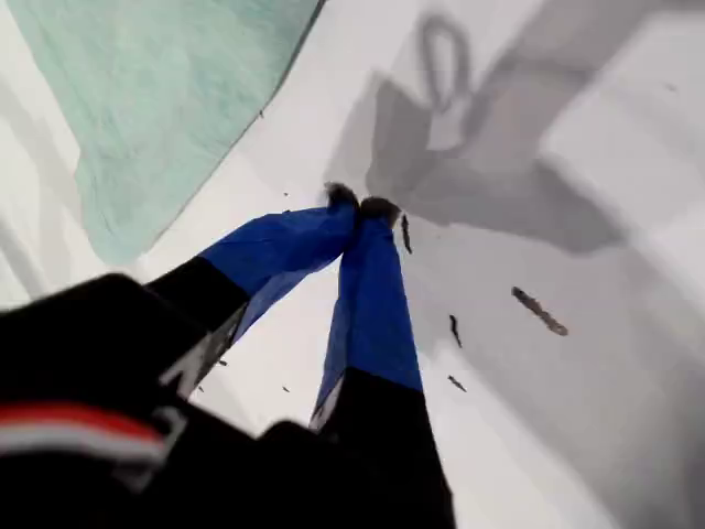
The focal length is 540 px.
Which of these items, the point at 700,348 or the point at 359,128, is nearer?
the point at 700,348

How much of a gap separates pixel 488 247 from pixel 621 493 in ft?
0.275

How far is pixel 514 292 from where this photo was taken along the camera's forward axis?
0.555 ft

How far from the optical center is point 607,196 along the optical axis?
0.461 feet

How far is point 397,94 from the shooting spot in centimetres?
17.7

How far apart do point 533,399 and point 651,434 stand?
0.114ft

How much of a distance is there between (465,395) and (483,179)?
81 millimetres

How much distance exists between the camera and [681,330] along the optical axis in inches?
5.45

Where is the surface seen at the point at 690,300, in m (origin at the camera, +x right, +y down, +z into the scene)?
(0.084, 0.009, 0.135)

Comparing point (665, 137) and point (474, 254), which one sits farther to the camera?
point (474, 254)

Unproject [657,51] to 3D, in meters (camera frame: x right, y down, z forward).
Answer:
(0.069, -0.048, 0.123)

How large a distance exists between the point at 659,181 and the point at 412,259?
0.084 meters

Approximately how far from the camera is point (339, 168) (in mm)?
205

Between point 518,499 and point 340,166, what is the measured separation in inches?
5.41

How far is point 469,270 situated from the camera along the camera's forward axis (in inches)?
7.04

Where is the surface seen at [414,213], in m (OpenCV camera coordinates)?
(0.023, -0.018, 0.187)

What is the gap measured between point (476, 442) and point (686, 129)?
0.127m

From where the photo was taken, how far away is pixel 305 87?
0.204 m

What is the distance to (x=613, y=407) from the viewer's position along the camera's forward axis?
0.158 m

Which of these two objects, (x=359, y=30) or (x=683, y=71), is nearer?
(x=683, y=71)

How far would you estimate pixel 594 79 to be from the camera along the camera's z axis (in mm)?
134
